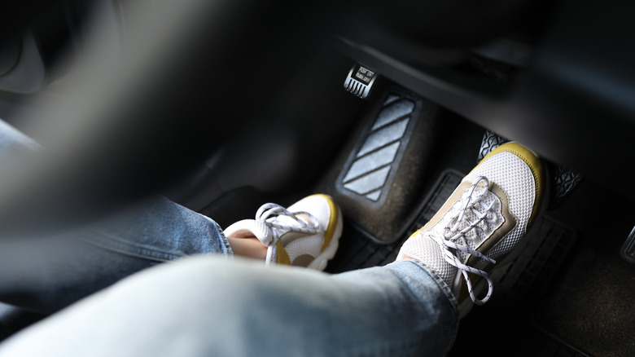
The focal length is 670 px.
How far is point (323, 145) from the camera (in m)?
1.041
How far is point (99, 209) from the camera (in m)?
0.721
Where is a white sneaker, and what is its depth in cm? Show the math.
Pixel: (482, 222)
Edge pixels: (441, 278), (532, 152)
Apparent size = sqrt((532 - 441)**2 + (278 - 152)**2) = 155 px
Real size ~ 20.0 cm
Distance from the camera = focal length * real size / apparent size = 670 * 20.0 / 155 = 86.5 cm
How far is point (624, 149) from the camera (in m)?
0.642
